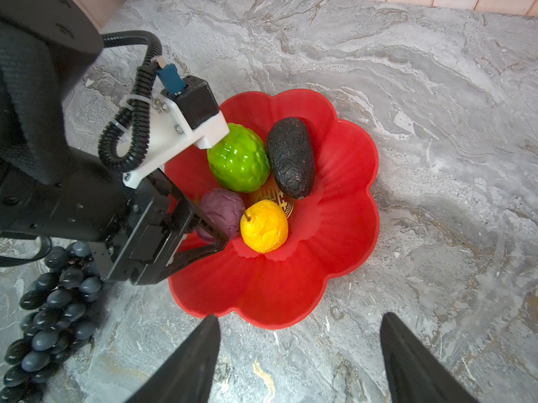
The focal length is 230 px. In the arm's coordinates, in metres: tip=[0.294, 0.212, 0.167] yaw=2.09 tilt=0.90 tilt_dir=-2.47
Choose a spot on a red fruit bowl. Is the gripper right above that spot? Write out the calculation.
Red fruit bowl: pixel (271, 287)
Going straight down, the gripper lands at: (324, 312)
Error right in the image ≈ -0.050 m
Error up in the image ≈ 0.022 m
Image right, in the arm's axes = (cos(yaw), sin(yaw)) = (cos(2.09), sin(2.09)) = (-0.496, 0.868)
Image up, in the arm's axes = (-sin(yaw), cos(yaw)) = (-0.868, -0.496)
Move = error right · image right + error up · image up = -0.050 · (-0.496, 0.868) + 0.022 · (-0.868, -0.496) = (0.006, -0.054) m
Goal = tip + move = (0.294, 0.212) + (0.006, -0.054) = (0.300, 0.158) m
Distance to move = √(0.006² + (-0.054)²) = 0.054 m
Lined up (within 0.02 m)? 0.054 ≥ 0.02, so no
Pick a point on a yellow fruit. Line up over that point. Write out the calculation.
Yellow fruit: pixel (265, 230)
Going straight down, the gripper lands at: (324, 312)
Error right in the image ≈ -0.052 m
Error up in the image ≈ 0.071 m
Image right, in the arm's axes = (cos(yaw), sin(yaw)) = (cos(2.09), sin(2.09)) = (-0.496, 0.868)
Image up, in the arm's axes = (-sin(yaw), cos(yaw)) = (-0.868, -0.496)
Move = error right · image right + error up · image up = -0.052 · (-0.496, 0.868) + 0.071 · (-0.868, -0.496) = (-0.036, -0.080) m
Goal = tip + move = (0.294, 0.212) + (-0.036, -0.080) = (0.258, 0.132) m
Distance to move = √((-0.036)² + (-0.080)²) = 0.088 m
Lined up before the move (within 0.02 m)? 0.088 ≥ 0.02, so no
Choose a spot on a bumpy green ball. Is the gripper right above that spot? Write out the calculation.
Bumpy green ball: pixel (238, 160)
Going straight down, the gripper lands at: (324, 312)
Error right in the image ≈ -0.077 m
Error up in the image ≈ 0.136 m
Image right, in the arm's axes = (cos(yaw), sin(yaw)) = (cos(2.09), sin(2.09)) = (-0.496, 0.868)
Image up, in the arm's axes = (-sin(yaw), cos(yaw)) = (-0.868, -0.496)
Move = error right · image right + error up · image up = -0.077 · (-0.496, 0.868) + 0.136 · (-0.868, -0.496) = (-0.080, -0.134) m
Goal = tip + move = (0.294, 0.212) + (-0.080, -0.134) = (0.214, 0.078) m
Distance to move = √((-0.080)² + (-0.134)²) = 0.156 m
Lined up (within 0.02 m)? 0.156 ≥ 0.02, so no
